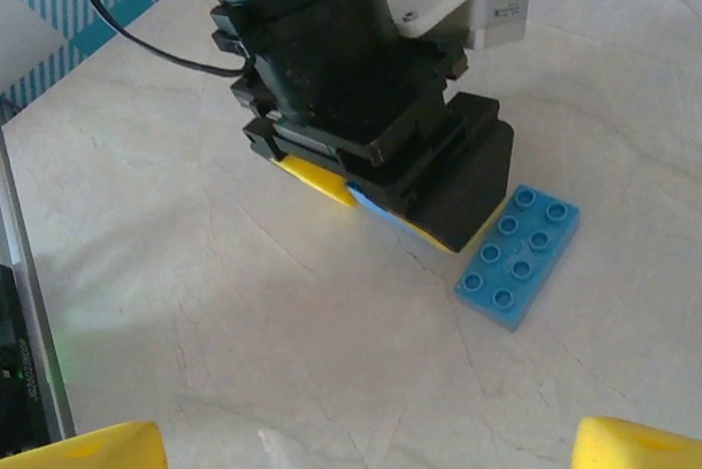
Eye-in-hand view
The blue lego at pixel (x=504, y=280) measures 3.3cm across.
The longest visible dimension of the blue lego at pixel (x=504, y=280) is 6.4cm.
